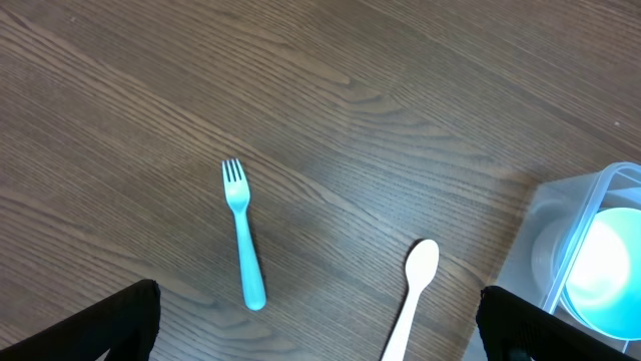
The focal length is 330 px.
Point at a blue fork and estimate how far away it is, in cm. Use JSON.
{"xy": [234, 179], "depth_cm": 34.5}
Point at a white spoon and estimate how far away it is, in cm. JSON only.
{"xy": [422, 262], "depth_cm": 34.7}
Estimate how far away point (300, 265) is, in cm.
34.9
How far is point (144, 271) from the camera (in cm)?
34.2
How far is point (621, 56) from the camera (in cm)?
38.5
